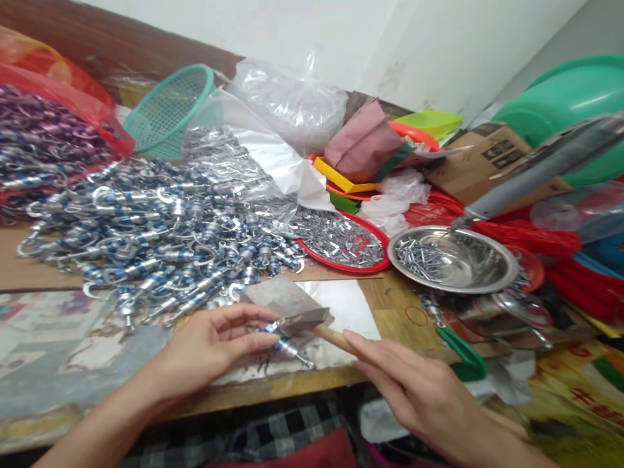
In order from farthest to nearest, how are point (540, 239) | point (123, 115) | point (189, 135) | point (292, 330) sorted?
1. point (123, 115)
2. point (540, 239)
3. point (189, 135)
4. point (292, 330)

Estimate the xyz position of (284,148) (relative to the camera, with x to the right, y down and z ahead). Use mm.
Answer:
(-61, -248, 451)

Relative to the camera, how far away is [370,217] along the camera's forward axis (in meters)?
0.53

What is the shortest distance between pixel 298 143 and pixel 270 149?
0.417 ft

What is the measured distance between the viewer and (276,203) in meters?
0.40

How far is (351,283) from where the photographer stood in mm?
376

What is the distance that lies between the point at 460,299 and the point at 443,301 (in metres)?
0.04

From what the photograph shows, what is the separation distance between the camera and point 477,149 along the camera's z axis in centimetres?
44.2

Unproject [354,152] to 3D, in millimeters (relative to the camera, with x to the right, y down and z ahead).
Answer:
(91, -233, 449)

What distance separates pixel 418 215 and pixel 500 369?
60.0 cm

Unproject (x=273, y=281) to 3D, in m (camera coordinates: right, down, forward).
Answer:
(-0.051, 0.085, 0.273)

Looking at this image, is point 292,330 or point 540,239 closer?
point 292,330

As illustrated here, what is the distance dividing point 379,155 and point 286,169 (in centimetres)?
19.5

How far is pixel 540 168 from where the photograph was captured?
0.764ft

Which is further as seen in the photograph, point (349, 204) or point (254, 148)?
point (349, 204)

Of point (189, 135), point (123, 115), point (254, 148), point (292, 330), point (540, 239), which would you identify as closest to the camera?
point (292, 330)

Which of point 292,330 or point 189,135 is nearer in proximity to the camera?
point 292,330

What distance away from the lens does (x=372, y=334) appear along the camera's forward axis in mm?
302

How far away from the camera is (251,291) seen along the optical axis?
0.831 ft

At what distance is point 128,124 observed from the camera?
1.670 ft

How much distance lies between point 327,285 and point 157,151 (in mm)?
495

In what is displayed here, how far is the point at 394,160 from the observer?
41.7 centimetres

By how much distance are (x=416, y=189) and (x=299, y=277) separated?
390 mm
